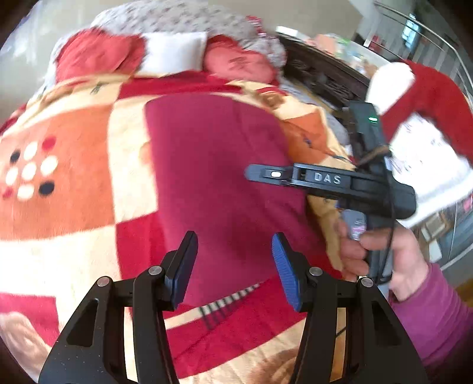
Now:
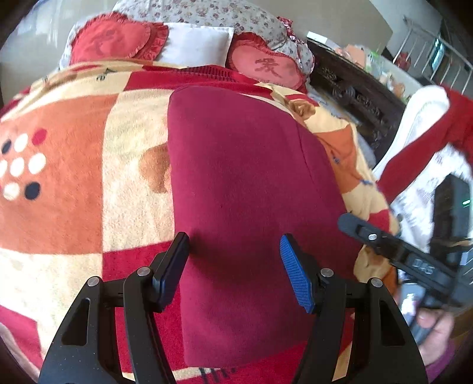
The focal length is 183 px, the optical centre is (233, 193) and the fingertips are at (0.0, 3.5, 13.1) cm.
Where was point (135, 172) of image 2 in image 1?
[137, 160]
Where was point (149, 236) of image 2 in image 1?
[152, 206]
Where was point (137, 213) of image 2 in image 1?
[141, 191]
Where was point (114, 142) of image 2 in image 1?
[117, 140]
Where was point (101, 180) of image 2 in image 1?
[110, 170]
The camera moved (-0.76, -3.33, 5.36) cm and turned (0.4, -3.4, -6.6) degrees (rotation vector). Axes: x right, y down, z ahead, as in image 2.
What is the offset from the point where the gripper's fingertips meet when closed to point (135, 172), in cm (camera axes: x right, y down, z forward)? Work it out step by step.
Match in image 1: (137, 160)
Lens distortion: too large to triangulate
Estimated depth ≈ 17.3 cm
Right of the camera ≈ -10.4 cm
Down from the camera ≈ -2.3 cm
From the fingertips = (right, down, depth) - fingertips = (-10.4, -2.3, 17.3) - (0.0, 3.5, 13.1) = (-10.4, -5.8, 4.2) cm
Between the fingers? no
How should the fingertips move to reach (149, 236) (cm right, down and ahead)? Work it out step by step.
Match in image 1: (152, 206)
Lens distortion: too large to triangulate
Estimated depth ≈ 14.9 cm
Right of the camera ≈ -7.6 cm
Down from the camera ≈ 3.9 cm
From the fingertips = (right, down, depth) - fingertips = (-7.6, 3.9, 14.9) - (0.0, 3.5, 13.1) = (-7.6, 0.4, 1.8) cm
Between the fingers? no
